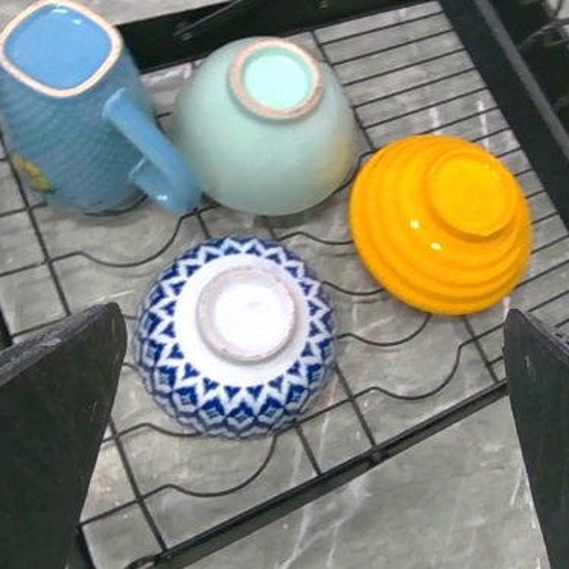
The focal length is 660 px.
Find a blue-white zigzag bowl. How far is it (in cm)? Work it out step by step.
Position in the image: (235, 333)
Opposite edges: (235, 236), (235, 437)
Apparent size = 437 - 236 = 201 px
True size ≈ 10.7 cm
Depth = focal length · true size / apparent size = 660 · 10.7 / 201 = 35.1 cm
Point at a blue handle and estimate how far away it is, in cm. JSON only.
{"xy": [163, 177], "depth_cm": 36.3}
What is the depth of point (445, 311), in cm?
40.6
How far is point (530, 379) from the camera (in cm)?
12.8
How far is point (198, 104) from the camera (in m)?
0.38
